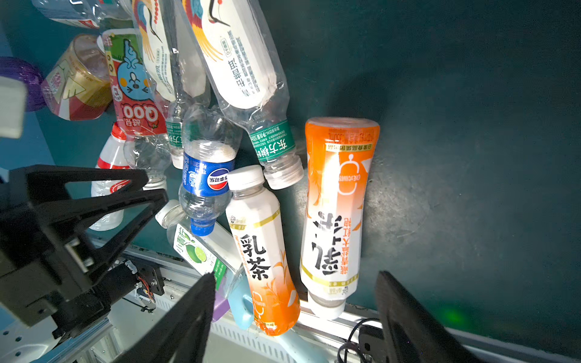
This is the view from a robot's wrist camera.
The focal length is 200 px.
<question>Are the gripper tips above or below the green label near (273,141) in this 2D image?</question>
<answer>below</answer>
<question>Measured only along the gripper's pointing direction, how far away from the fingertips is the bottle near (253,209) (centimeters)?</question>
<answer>roughly 11.1 cm</answer>
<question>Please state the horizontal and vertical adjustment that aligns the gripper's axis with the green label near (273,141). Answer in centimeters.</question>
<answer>1.5 cm left, then 2.1 cm up</answer>
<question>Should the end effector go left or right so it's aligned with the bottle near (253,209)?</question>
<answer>left</answer>
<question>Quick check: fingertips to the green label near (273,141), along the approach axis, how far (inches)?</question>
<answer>roughly 4.8 in</answer>
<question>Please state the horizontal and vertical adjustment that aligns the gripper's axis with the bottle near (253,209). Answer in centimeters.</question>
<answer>3.8 cm left, then 4.5 cm down</answer>
